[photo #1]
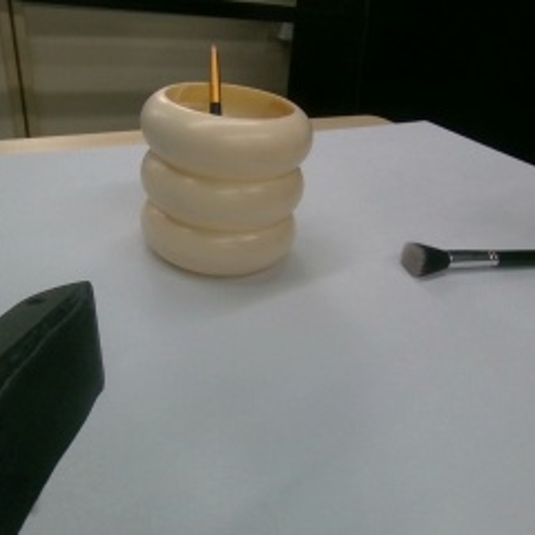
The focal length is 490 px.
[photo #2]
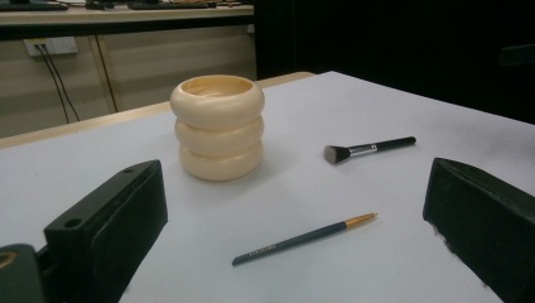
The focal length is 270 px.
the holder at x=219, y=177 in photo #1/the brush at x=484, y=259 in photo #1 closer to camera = The holder.
